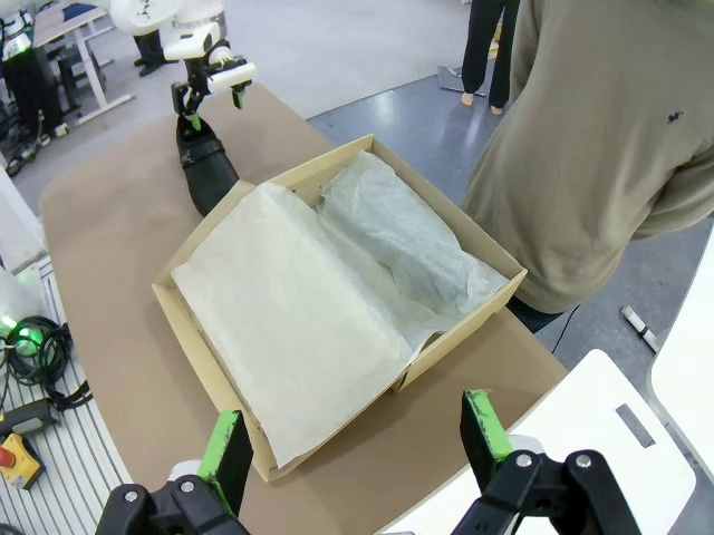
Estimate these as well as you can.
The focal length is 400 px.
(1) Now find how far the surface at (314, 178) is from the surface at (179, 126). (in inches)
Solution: Approx. 12.1 in.
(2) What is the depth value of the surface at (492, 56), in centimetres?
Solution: Approx. 282.2 cm.
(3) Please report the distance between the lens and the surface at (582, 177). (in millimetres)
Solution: Approx. 461 mm.
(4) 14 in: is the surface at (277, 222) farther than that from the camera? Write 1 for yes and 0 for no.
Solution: 1
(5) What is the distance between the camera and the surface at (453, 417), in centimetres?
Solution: Approx. 50.9 cm.
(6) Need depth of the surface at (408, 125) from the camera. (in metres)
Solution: Approx. 2.336 m.
